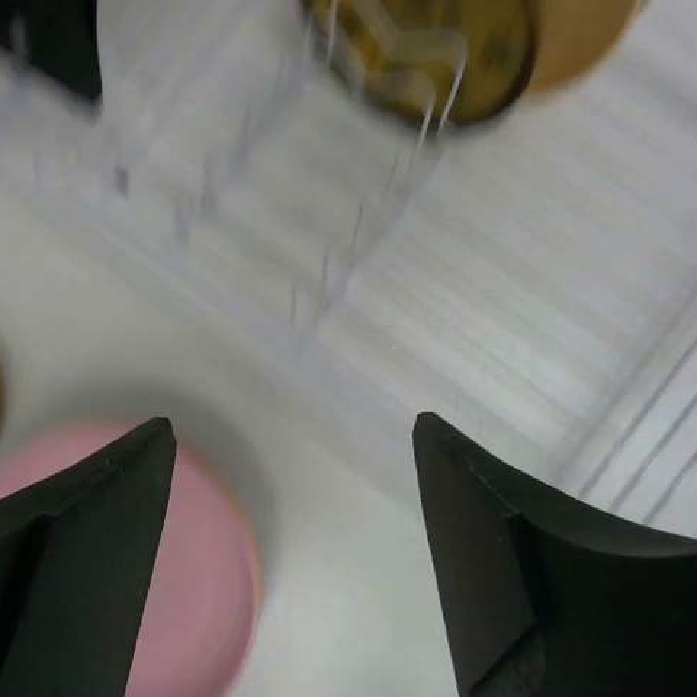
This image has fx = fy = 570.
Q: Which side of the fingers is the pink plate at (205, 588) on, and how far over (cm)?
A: 6.5 left
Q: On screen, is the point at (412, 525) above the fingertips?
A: no
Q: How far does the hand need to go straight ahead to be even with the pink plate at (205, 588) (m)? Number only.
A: 0.036
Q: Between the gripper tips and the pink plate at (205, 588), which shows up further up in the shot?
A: the gripper tips
